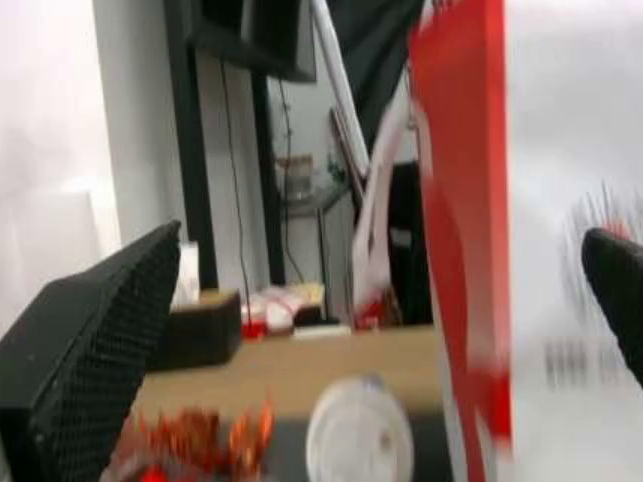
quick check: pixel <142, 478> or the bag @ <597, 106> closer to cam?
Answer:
bag @ <597, 106>
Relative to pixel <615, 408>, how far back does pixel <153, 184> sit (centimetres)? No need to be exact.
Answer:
78
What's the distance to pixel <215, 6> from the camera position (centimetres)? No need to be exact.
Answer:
102
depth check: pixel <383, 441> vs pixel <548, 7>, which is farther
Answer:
pixel <383, 441>
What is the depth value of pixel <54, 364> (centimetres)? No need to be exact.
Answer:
7
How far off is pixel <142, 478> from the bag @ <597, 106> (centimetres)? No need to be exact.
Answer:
45
